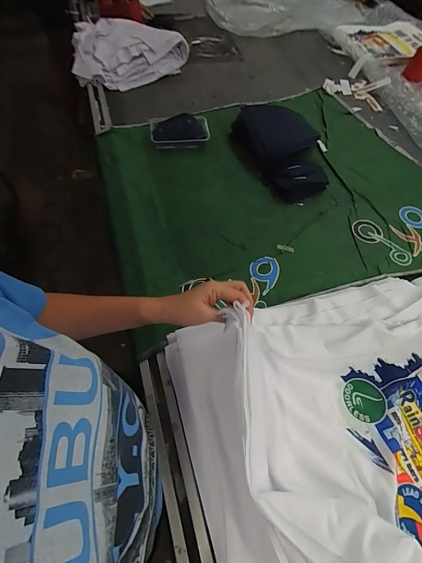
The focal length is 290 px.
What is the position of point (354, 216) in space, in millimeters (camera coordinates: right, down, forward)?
(380, -172, 756)

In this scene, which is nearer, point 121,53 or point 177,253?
point 177,253

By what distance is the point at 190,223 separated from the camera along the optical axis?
0.704 metres

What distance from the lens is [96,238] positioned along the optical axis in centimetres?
160.6

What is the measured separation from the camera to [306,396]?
46.6cm

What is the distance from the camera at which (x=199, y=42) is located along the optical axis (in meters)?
1.269

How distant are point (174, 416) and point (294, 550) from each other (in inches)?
9.26

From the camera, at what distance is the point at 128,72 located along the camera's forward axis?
1.047 metres

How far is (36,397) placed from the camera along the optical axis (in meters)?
0.231

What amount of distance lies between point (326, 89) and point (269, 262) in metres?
0.829

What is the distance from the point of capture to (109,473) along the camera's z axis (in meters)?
0.270

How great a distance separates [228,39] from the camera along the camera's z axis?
1.298 m

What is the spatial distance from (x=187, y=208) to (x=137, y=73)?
700 millimetres

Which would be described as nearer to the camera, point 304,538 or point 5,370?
point 5,370

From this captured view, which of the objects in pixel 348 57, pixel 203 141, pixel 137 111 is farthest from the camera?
pixel 348 57

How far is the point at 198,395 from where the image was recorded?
48.2 centimetres

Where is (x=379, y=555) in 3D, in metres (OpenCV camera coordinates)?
(0.199, 0.323, 0.337)

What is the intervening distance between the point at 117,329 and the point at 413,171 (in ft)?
3.145

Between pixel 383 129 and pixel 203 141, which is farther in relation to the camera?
pixel 383 129

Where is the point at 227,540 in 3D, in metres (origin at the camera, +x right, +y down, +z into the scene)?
(0.022, 0.353, 0.390)

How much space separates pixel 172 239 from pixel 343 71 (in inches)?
48.80

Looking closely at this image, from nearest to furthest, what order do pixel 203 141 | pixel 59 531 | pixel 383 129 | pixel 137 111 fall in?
1. pixel 59 531
2. pixel 203 141
3. pixel 383 129
4. pixel 137 111

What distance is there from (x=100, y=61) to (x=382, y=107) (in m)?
1.019
